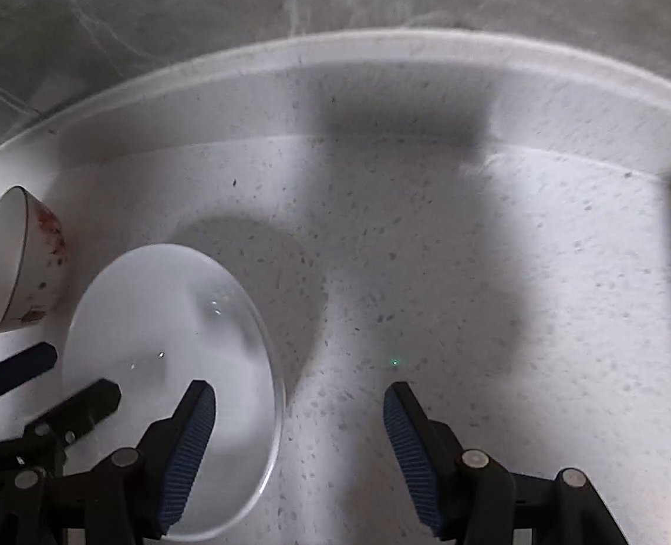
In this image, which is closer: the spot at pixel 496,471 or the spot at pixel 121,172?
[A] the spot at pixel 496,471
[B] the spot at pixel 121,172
[A]
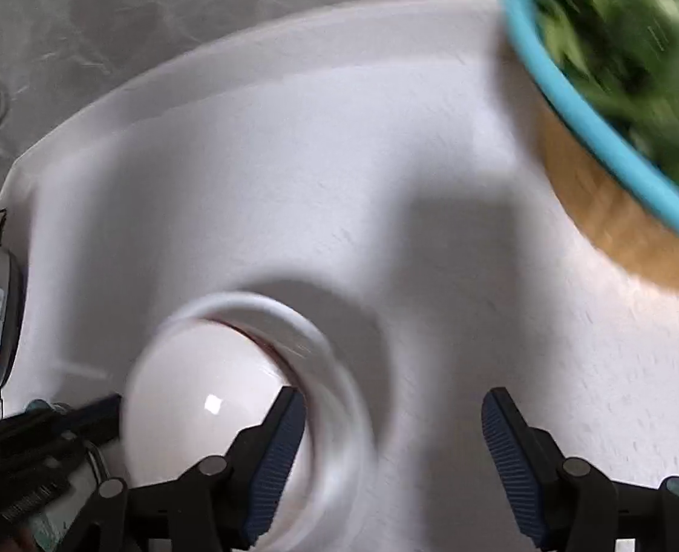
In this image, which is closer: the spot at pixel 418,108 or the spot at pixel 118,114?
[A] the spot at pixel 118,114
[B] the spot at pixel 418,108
[B]
